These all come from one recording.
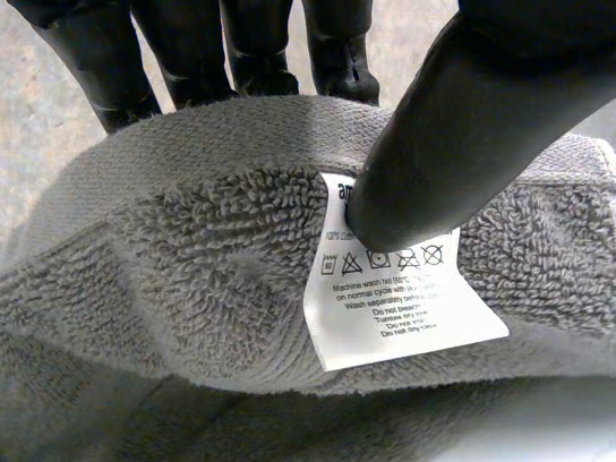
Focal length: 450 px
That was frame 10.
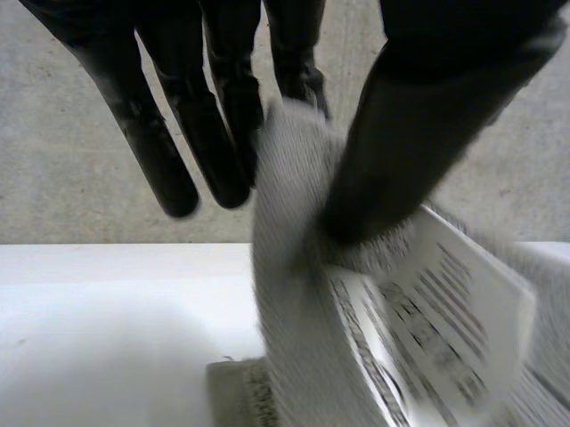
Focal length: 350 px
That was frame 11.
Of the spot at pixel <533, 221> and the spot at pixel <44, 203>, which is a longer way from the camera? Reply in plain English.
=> The more distant is the spot at pixel <533, 221>.
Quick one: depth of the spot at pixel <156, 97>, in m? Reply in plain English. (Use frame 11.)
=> Roughly 0.453 metres from the viewpoint.
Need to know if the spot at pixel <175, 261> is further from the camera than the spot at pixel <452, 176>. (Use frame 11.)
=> no
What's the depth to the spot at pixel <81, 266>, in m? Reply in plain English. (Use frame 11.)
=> The camera is 0.352 metres from the spot at pixel <81, 266>.
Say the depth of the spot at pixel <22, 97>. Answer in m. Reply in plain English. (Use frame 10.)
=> Maybe 0.514 metres.
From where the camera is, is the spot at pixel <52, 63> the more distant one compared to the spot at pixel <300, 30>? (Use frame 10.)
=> no
